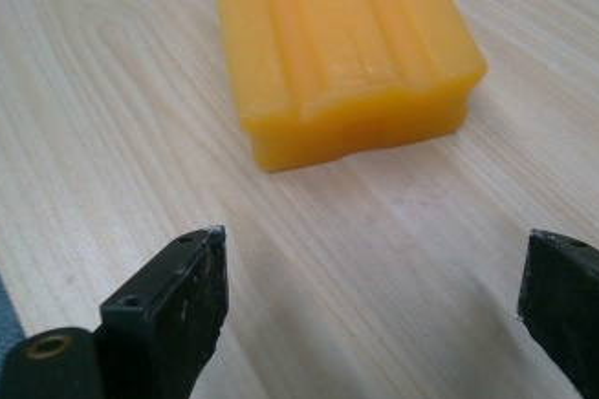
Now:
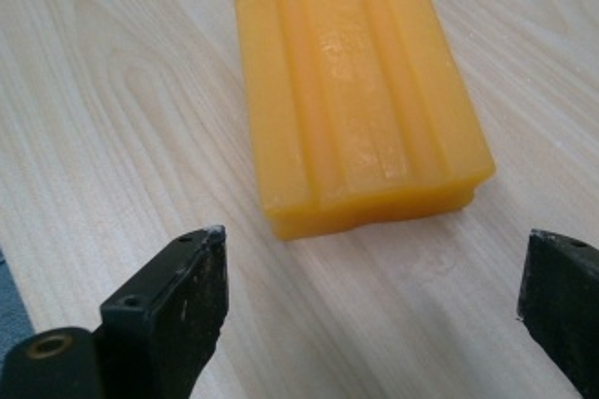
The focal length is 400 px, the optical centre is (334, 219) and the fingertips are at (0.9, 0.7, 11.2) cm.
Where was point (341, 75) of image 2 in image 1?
out of view
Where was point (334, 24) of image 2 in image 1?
out of view
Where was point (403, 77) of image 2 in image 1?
out of view
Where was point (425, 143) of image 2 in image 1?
[408, 40]
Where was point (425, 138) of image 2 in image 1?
[407, 33]
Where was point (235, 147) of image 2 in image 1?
[214, 88]
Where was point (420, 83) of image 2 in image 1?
out of view
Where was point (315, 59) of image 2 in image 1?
out of view
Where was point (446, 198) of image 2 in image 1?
[437, 111]
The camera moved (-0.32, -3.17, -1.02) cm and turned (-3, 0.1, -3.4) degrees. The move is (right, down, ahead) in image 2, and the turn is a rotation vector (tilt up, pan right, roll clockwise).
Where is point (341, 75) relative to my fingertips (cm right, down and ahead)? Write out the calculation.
Match in image 1: out of view, so can't triangulate
Estimated depth ≈ 13.3 cm
Right of the camera = (x − centre x) × depth ÷ focal length = (341 − 334) × 13.3 ÷ 400 = 0.2 cm
Down from the camera = (y − centre y) × depth ÷ focal length = (75 − 219) × 13.3 ÷ 400 = -4.8 cm
Offset = (right, down, depth) − fingertips = (0.2, -4.8, 13.3) − (0.9, 0.7, 11.2) = (-0.7, -5.5, 2.1) cm
If I closed now, would that point be between the fingertips? no
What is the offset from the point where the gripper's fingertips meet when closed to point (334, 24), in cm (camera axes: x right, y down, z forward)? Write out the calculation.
Match in image 1: out of view, so can't triangulate
Estimated depth ≈ 14.1 cm
Right of the camera = (x − centre x) × depth ÷ focal length = (334 − 334) × 14.1 ÷ 400 = 0.0 cm
Down from the camera = (y − centre y) × depth ÷ focal length = (24 − 219) × 14.1 ÷ 400 = -6.9 cm
Offset = (right, down, depth) − fingertips = (0.0, -6.9, 14.1) − (0.9, 0.7, 11.2) = (-0.9, -7.6, 2.9) cm
If I closed now, would that point be between the fingertips? no
